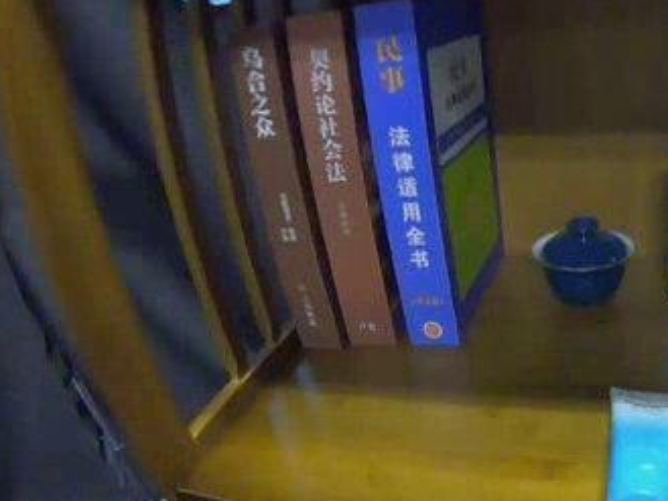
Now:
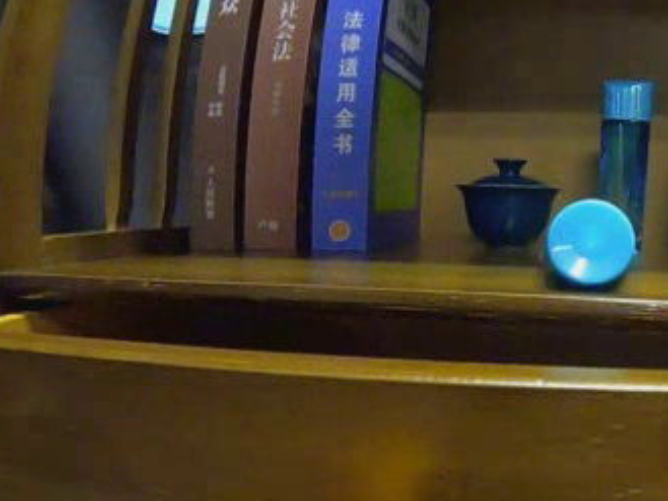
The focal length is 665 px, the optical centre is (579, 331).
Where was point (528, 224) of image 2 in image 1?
[603, 291]
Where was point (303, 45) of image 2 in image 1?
[354, 161]
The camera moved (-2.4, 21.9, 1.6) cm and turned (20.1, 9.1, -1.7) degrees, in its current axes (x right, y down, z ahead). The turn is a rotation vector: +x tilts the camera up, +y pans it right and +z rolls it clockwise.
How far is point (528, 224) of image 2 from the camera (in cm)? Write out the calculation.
In image 1: (603, 291)
Lens distortion: too large to triangulate
Estimated depth ≈ 45.6 cm
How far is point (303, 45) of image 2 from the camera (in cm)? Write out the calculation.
In image 1: (354, 161)
Lens distortion: too large to triangulate
Estimated depth ≈ 35.6 cm
